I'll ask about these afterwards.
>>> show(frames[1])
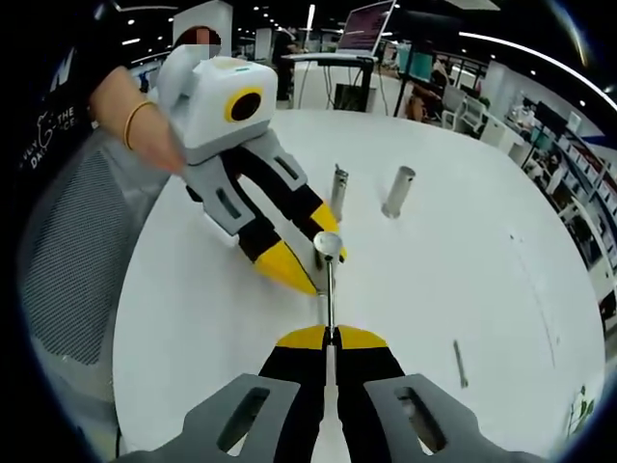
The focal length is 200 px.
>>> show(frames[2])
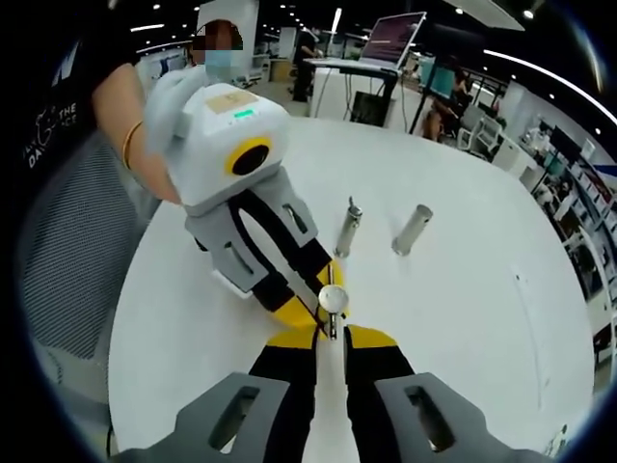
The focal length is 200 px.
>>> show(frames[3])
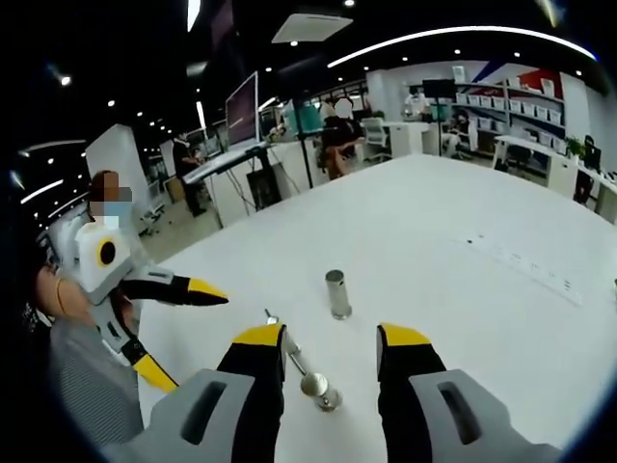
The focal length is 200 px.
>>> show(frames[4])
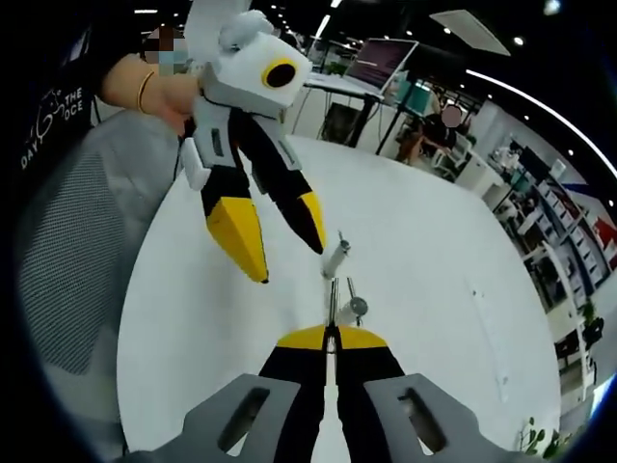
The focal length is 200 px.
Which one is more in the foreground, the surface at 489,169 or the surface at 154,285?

the surface at 154,285

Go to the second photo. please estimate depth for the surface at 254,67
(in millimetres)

2638 mm

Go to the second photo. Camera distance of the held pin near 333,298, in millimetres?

122 mm

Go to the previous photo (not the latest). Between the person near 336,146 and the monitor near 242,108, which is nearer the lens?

the monitor

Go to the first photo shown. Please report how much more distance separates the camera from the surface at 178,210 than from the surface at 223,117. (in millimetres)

131 mm

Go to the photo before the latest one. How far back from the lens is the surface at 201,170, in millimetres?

522 mm

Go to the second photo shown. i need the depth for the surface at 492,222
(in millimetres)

315 mm

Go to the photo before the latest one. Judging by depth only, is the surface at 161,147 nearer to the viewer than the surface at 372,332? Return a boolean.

false

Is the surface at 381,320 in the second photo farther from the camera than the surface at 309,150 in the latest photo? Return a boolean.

false

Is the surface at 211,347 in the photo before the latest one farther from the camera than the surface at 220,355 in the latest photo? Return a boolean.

true

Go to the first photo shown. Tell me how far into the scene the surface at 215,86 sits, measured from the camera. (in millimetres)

77 mm

